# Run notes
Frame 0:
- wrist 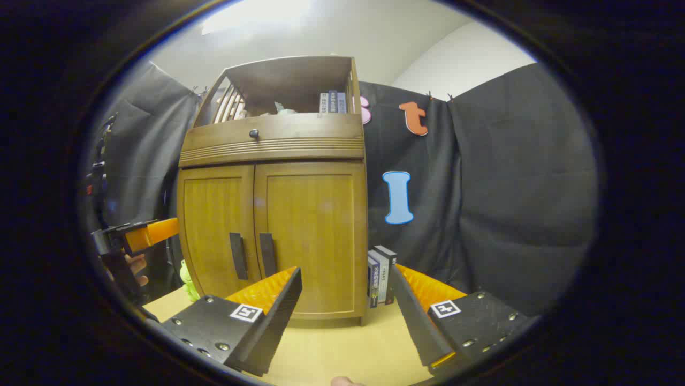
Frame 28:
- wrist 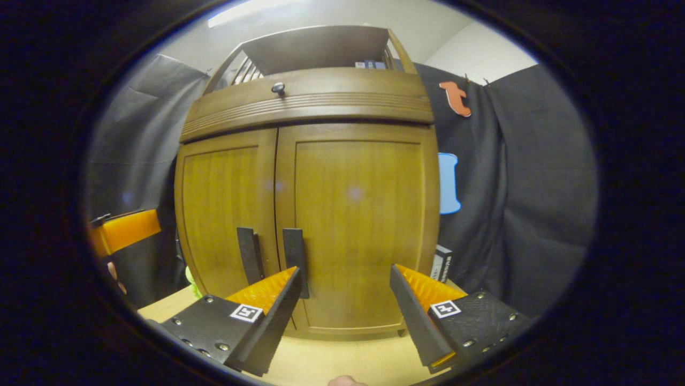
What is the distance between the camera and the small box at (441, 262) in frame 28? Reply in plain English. The small box at (441, 262) in frame 28 sits 17 inches from the camera.
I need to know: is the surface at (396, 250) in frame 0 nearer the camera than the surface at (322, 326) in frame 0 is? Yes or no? no
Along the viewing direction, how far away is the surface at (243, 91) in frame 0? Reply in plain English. Seen from the camera, the surface at (243, 91) in frame 0 lies at a depth of 26 inches.
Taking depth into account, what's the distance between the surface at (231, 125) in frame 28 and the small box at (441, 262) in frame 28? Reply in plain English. The distance of the surface at (231, 125) in frame 28 from the small box at (441, 262) in frame 28 is about 27 inches.
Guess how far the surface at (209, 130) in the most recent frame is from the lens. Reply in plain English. The depth at the surface at (209, 130) in the most recent frame is 10 inches.
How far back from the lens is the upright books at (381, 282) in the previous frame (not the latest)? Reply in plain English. The camera is separated from the upright books at (381, 282) in the previous frame (not the latest) by 24 inches.
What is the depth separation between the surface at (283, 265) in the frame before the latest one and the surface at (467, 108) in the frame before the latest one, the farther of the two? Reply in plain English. The difference in camera distance, the surface at (467, 108) in the frame before the latest one minus the surface at (283, 265) in the frame before the latest one, is 17 inches.
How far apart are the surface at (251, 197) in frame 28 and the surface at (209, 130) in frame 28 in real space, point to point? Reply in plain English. A string stretched from the surface at (251, 197) in frame 28 to the surface at (209, 130) in frame 28 would measure 8 inches.
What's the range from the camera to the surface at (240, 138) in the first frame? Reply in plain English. The surface at (240, 138) in the first frame lies at roughly 15 inches from the camera.
